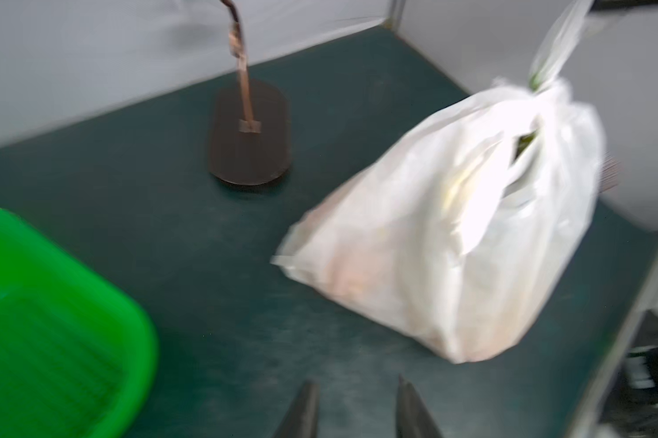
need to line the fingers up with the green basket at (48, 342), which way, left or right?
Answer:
left
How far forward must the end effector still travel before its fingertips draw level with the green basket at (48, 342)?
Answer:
approx. 6.2 in
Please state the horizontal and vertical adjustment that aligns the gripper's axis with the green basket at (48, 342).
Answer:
left: 12.3 in / down: 5.6 in
